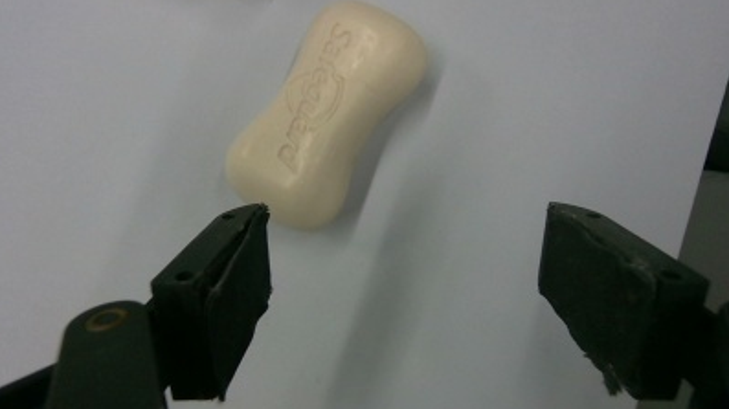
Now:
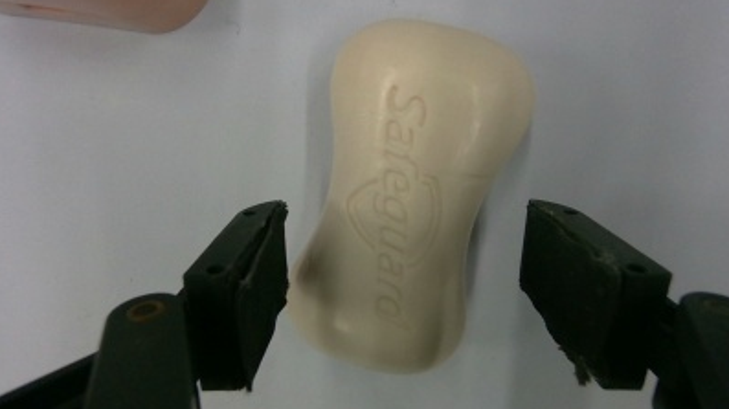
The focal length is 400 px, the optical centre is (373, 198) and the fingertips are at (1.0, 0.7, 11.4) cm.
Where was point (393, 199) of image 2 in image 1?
[315, 86]
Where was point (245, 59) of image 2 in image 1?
[269, 17]
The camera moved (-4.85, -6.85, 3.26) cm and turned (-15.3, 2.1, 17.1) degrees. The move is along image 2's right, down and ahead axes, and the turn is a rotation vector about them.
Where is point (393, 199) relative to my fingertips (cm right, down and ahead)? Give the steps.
Same point in image 1: (315, 86)
Lens distortion: small
With the camera's turn undone = (315, 86) rotated by (15.3, -2.1, -17.1) degrees = (241, -13)
Parallax in y = -13 - 199 = -212 px
Pixels from centre = -13 - 198 = -211 px
Depth = (focal length * move down - pixels from centre * move ahead) / parallax = (400 * (-6.85) - (-211) * 3.26) / (-212) = (-2740 - (-687.86)) / (-212) = -2052.14 / (-212) = 9.7 cm
Right of the camera = (x - centre x) * depth / focal length = (393 - 373) * 9.7 / 400 = 0.5 cm
Down from the camera = (y - centre y) * depth / focal length = (199 - 198) * 9.7 / 400 = 0.0 cm
From the fingertips = (right, down, depth) - fingertips = (0.5, 0.0, 9.7) - (1.0, 0.7, 11.4) = (-0.5, -0.7, -1.7) cm
If I closed now, would that point be between the fingertips? maybe
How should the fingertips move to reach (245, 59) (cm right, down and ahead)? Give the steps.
Same point in image 1: (269, 17)
Lens distortion: small
With the camera's turn undone = (269, 17) rotated by (15.3, -2.1, -17.1) degrees = (159, -83)
Parallax in y = -83 - 59 = -142 px
Pixels from centre = -83 - 198 = -281 px
Depth = (focal length * move down - pixels from centre * move ahead) / parallax = (400 * (-6.85) - (-281) * 3.26) / (-142) = (-2740 - (-916.06)) / (-142) = -1823.94 / (-142) = 12.8 cm
Right of the camera = (x - centre x) * depth / focal length = (245 - 373) * 12.8 / 400 = -4.1 cm
Down from the camera = (y - centre y) * depth / focal length = (59 - 198) * 12.8 / 400 = -4.4 cm
From the fingertips = (right, down, depth) - fingertips = (-4.1, -4.4, 12.8) - (1.0, 0.7, 11.4) = (-5.1, -5.1, 1.4) cm
If I closed now, would that point be between the fingertips? no
